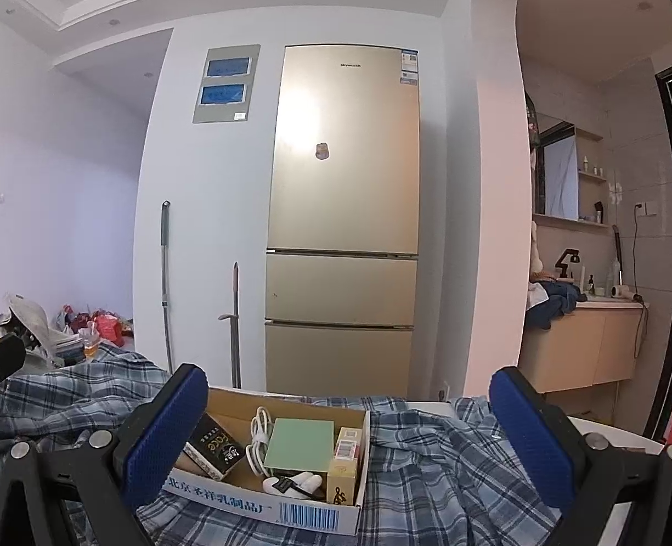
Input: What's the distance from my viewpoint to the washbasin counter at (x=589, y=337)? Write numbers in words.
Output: one hundred nineteen centimetres
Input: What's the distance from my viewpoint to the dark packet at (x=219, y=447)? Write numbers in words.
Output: twenty-nine centimetres
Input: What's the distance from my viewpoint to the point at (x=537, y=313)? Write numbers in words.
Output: one hundred twenty-one centimetres
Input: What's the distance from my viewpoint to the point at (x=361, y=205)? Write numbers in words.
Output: one hundred fourteen centimetres
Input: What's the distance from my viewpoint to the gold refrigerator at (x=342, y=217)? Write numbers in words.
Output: one hundred fourteen centimetres
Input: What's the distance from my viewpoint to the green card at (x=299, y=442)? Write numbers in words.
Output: thirty-four centimetres
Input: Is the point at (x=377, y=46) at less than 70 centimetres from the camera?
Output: no
